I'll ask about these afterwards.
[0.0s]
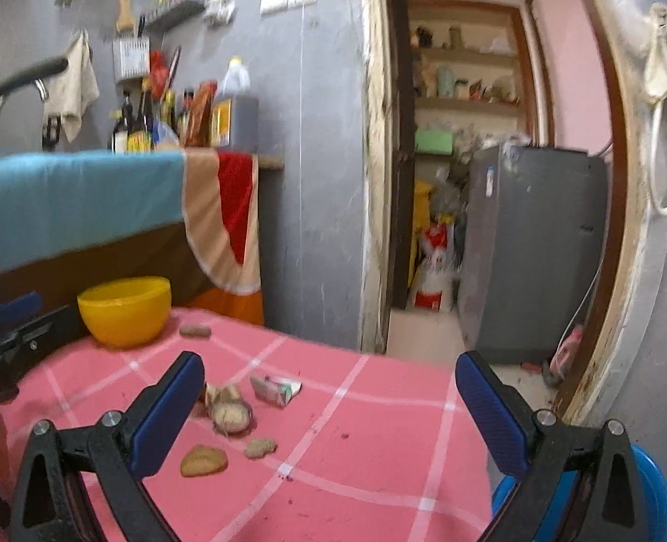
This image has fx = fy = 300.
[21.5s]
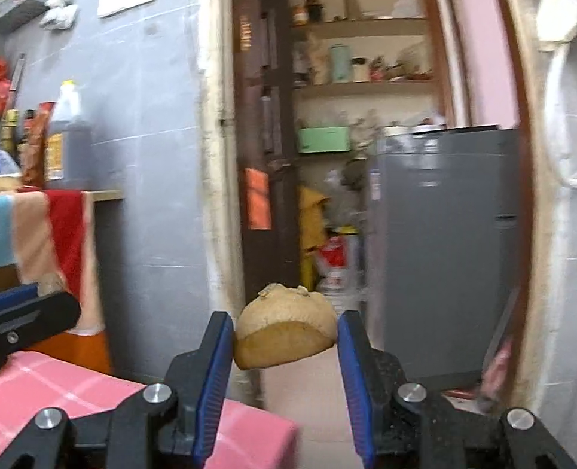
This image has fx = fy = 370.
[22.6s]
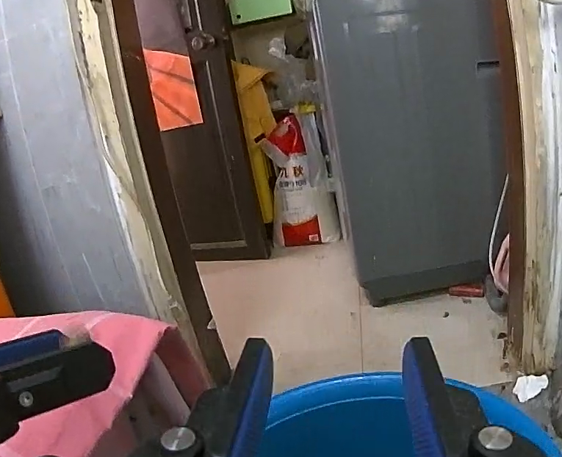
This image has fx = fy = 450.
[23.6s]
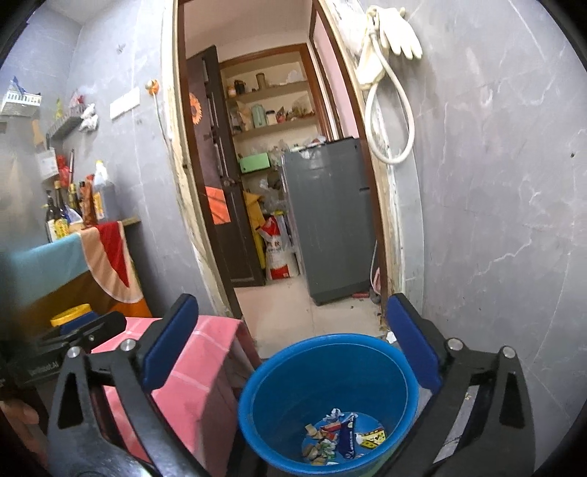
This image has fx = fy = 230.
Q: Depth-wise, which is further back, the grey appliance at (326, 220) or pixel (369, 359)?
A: The grey appliance at (326, 220) is further away.
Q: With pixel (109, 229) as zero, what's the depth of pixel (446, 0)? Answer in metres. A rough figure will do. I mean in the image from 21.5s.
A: Around 0.76 metres, I think.
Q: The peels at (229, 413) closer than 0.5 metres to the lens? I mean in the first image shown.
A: yes
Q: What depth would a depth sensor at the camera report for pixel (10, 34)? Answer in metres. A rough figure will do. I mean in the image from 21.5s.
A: The depth is 0.81 metres.
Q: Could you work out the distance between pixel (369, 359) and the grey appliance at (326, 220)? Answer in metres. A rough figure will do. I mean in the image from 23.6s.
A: roughly 0.83 metres
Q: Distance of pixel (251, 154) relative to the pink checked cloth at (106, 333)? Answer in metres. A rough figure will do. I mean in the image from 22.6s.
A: About 1.32 metres, straight-line.
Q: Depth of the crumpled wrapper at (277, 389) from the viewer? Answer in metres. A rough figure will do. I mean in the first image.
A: It's about 0.24 metres away.
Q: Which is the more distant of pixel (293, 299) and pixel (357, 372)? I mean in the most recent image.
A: Looks like pixel (293, 299).
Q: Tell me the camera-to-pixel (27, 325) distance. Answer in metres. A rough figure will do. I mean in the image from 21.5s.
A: Somewhere near 0.11 metres.
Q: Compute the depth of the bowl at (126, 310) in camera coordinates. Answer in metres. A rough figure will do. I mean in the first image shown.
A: The depth is 0.27 metres.
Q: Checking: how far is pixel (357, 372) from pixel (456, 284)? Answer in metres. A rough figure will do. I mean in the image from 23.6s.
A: I get 0.44 metres.
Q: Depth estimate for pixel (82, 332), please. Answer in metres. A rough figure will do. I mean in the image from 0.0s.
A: That's 0.29 metres.
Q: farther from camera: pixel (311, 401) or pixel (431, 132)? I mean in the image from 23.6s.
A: The more distant is pixel (431, 132).
